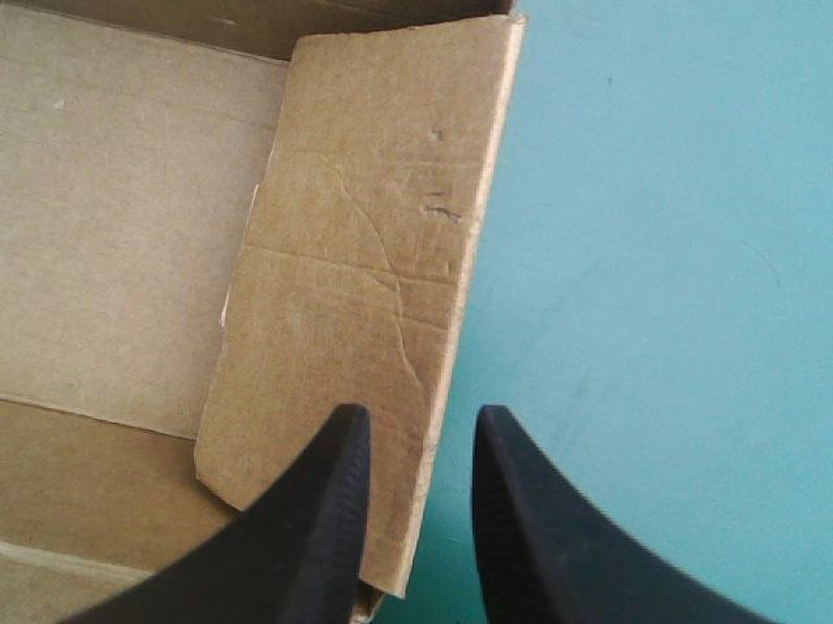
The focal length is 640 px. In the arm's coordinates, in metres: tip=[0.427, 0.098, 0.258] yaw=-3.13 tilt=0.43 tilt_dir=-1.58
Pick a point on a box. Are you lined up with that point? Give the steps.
Box: pixel (158, 185)
Spot straight below the gripper: (411, 377)
Gap right in the image: about -0.116 m
Gap up in the image: about 0.085 m
Image right, in the arm's axes = (cos(yaw), sin(yaw)) = (cos(-3.13), sin(-3.13)) = (-1.000, -0.012)
Image up, in the arm's axes = (-sin(yaw), cos(yaw)) = (0.012, -1.000)
Move = gap right * image right + gap up * image up = -0.116 * (-1.000, -0.012) + 0.085 * (0.012, -1.000) = (0.117, -0.084) m
New position = tip + move = (0.427, 0.098) + (0.117, -0.084) = (0.544, 0.014) m
Length of the move = sqrt(0.117^2 + (-0.084)^2) = 0.144 m
Lined up (within 0.02 m)? 0.144 >= 0.02, so no
